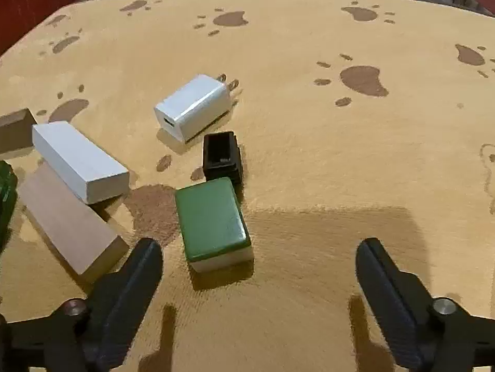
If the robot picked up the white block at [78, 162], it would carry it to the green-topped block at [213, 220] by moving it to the right in the frame.
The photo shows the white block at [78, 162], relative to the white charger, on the left.
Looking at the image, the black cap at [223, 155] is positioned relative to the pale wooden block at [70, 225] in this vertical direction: up.
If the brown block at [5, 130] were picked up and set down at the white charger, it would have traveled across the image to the right.
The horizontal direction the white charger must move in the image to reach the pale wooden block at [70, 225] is left.
